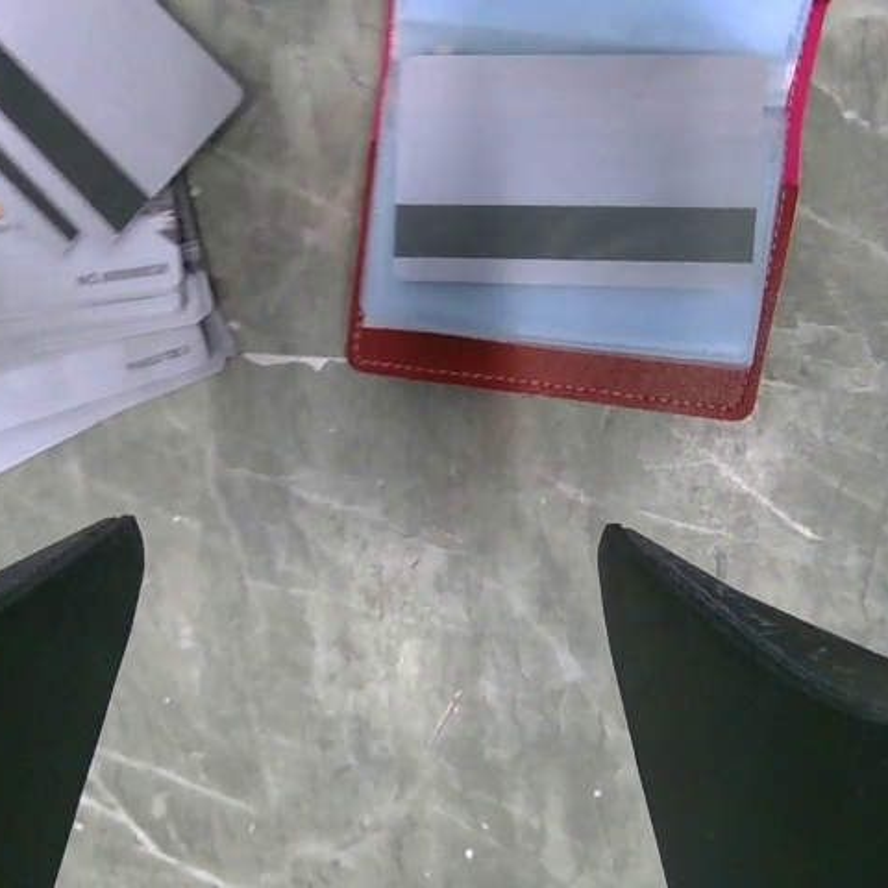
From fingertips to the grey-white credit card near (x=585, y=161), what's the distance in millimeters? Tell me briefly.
The distance separating the grey-white credit card near (x=585, y=161) from the fingertips is 109 mm.
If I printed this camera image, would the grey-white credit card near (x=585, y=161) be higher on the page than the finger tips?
Yes.
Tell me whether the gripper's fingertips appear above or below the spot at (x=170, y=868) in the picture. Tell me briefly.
The gripper's fingertips appear above the spot at (x=170, y=868) in the picture.
